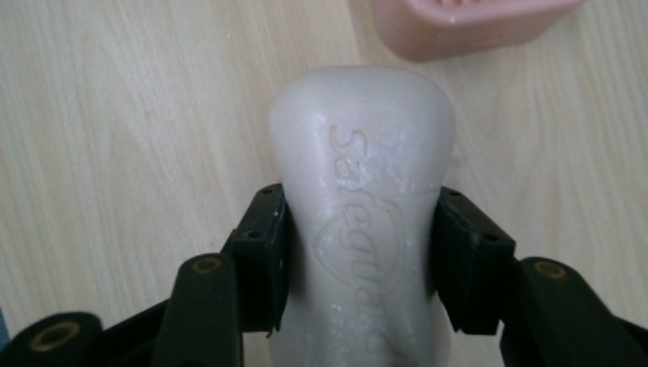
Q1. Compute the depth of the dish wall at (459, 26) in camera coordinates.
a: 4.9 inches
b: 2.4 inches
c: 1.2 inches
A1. a

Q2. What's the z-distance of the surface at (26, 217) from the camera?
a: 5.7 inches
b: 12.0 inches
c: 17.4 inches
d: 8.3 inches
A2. a

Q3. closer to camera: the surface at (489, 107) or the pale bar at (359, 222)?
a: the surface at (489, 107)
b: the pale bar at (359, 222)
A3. b

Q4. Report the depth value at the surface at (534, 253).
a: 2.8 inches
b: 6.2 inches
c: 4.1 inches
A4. b

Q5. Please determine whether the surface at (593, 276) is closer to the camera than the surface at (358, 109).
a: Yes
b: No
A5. b

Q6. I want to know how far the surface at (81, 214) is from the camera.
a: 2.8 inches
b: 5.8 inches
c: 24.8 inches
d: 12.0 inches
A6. b

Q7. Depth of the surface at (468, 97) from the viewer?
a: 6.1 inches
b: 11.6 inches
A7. a

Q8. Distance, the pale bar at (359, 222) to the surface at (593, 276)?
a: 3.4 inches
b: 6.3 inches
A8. b

